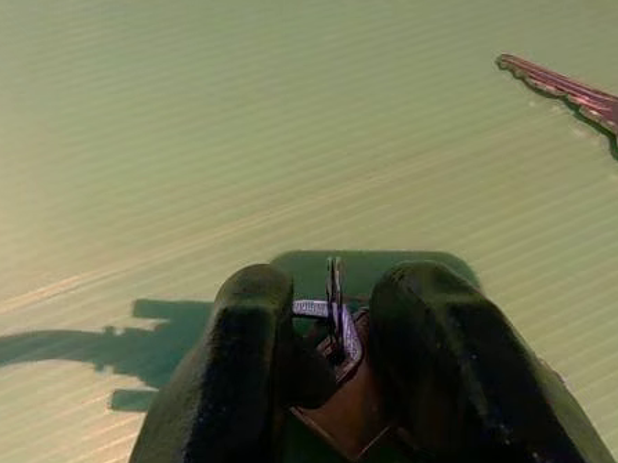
1. What is the distance between the spot at pixel 615,25 and the small key at 339,380, measured point to point?
0.128 meters
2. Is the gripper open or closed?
Partly open
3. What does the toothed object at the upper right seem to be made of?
It seems to be made of metal.
4. Between the spot at pixel 137,285 and the spot at pixel 545,165, what's closest to the camera?
the spot at pixel 137,285
5. What distance separates the spot at pixel 136,177 from the camera?
0.125 meters
6. What is the depth value of the small key at 339,380?
0.104 meters
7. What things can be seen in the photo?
A key partly in view, two dark gripper fingers, a small shiny item with a brown part between them, and a pale greenish surface with shadows on it.
